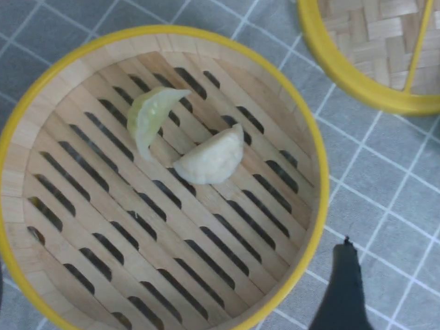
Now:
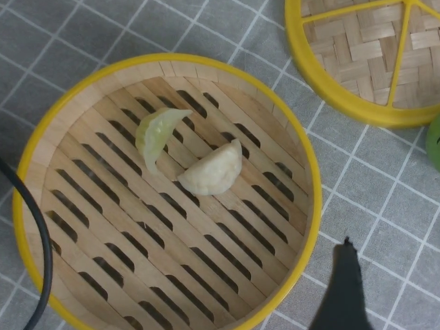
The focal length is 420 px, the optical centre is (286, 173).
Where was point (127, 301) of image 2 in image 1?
[115, 296]
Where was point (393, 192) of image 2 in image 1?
[404, 184]
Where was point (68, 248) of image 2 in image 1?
[53, 238]
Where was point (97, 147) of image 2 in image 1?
[85, 128]
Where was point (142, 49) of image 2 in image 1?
[138, 19]
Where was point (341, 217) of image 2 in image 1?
[347, 210]
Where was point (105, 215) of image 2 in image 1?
[93, 203]
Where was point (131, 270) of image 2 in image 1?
[120, 263]
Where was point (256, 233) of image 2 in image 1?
[256, 226]
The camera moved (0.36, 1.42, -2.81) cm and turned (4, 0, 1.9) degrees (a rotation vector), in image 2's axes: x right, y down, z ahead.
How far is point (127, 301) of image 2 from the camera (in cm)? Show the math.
In image 1: (115, 296)
Lens distortion: small
Corrected for the turn = (115, 296) rotated by (-4, 0, -1.9) degrees = (116, 334)
Parallax in y = 334 − 301 = 33 px
Pixels from centre = 334 − 173 = 161 px
Depth = (focal length × move down − pixels from centre × move ahead) ÷ parallax = (420 × 1.42 − 161 × (-2.81)) ÷ 33 = (596.4 − (-452.41)) ÷ 33 = 1048.81 ÷ 33 = 31.8 cm
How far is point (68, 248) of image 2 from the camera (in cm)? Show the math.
In image 1: (53, 238)
Lens distortion: small
Corrected for the turn = (53, 238) rotated by (-4, 0, -1.9) degrees = (53, 276)
Parallax in y = 276 − 248 = 28 px
Pixels from centre = 276 − 173 = 103 px
Depth = (focal length × move down − pixels from centre × move ahead) ÷ parallax = (420 × 1.42 − 103 × (-2.81)) ÷ 28 = (596.4 − (-289.43)) ÷ 28 = 885.83 ÷ 28 = 31.6 cm
